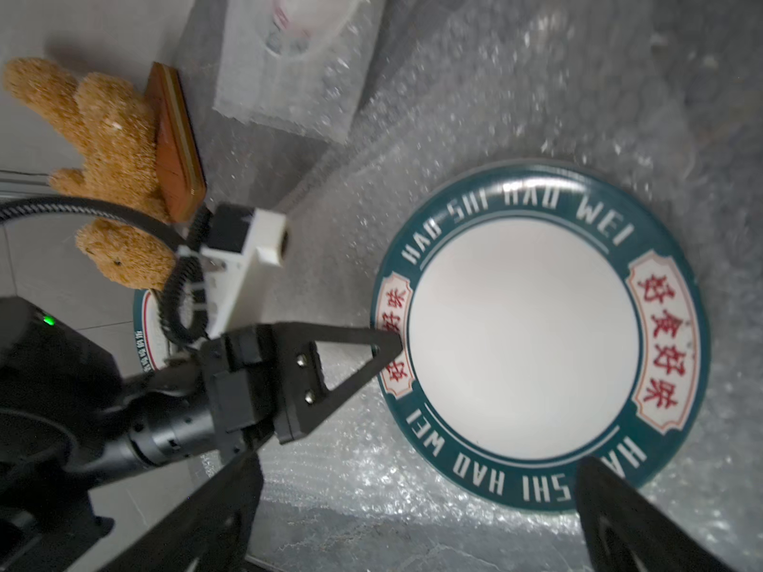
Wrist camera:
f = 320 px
Say the move that gets the fingers lined up with the bubble wrap near (726,105). [mm] No need to be exact. Digits only. Positive means right and up.
+130, +91
Estimate how much forward motion is left before the fingertips draw level with the bubble wrap near (726,105). [mm] No need to be exact. Digits only.
96
